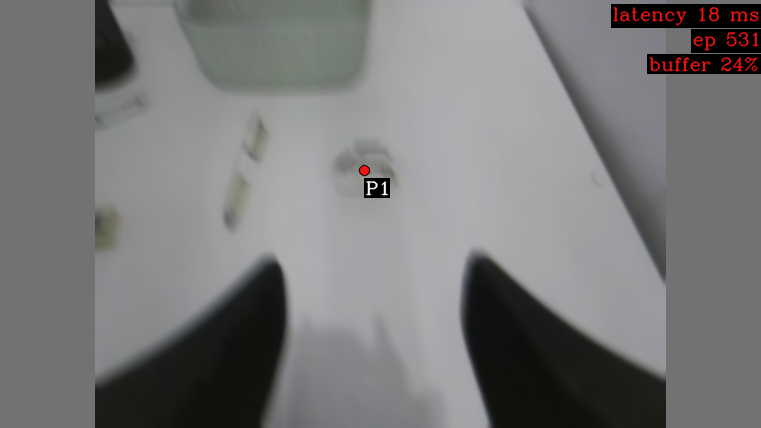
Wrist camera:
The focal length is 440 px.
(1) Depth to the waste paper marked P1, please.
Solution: 42.5 cm
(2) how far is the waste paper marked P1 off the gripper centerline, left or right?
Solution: 0.7 cm left
